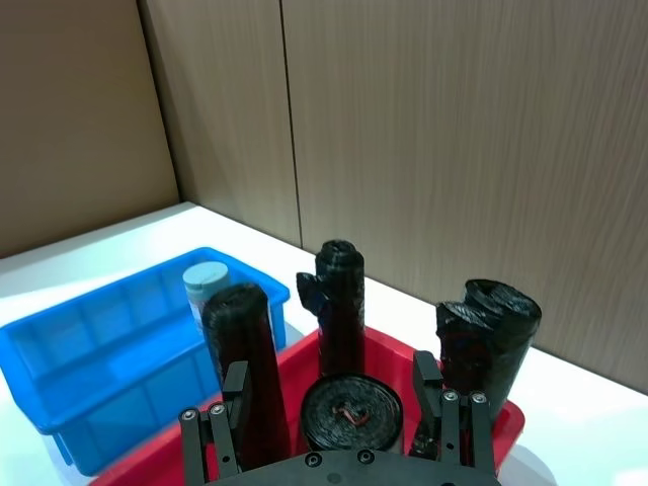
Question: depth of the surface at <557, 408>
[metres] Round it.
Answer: The depth is 0.36 metres.

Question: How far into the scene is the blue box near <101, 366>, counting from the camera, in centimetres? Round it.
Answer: Roughly 43 centimetres from the viewpoint.

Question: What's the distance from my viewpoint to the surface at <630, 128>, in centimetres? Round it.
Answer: Close to 31 centimetres.

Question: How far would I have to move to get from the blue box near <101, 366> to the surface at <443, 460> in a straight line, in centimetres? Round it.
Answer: Approximately 42 centimetres.

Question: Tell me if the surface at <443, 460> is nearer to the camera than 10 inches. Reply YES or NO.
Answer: YES

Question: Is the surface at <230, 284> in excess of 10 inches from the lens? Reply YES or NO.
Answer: YES

